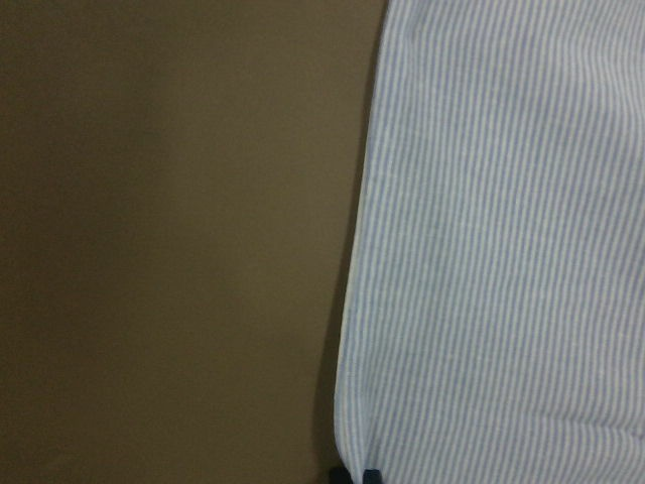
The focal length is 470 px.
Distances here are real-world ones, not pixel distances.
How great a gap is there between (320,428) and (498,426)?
0.192 ft

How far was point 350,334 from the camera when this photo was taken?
0.152m

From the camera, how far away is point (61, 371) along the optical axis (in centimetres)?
14.6

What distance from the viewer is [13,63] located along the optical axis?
0.488 ft

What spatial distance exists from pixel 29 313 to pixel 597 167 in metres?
0.188

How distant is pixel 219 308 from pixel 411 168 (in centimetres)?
7.7

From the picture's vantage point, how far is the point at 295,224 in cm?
15.2

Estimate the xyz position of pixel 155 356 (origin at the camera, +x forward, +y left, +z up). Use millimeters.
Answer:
(148, 53, -35)

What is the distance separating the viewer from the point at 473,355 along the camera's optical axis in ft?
0.505

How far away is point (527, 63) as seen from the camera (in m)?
0.154

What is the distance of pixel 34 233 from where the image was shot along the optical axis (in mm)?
147

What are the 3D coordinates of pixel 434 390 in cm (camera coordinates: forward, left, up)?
(15.3, -3.7, -4.8)

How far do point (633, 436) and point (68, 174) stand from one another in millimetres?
204

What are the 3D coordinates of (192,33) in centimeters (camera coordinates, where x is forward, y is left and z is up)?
(15.2, 4.2, 6.8)

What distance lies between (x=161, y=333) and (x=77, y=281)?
0.102 feet

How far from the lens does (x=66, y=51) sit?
15.0cm

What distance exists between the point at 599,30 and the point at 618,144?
0.132ft

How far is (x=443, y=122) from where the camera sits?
6.08 inches
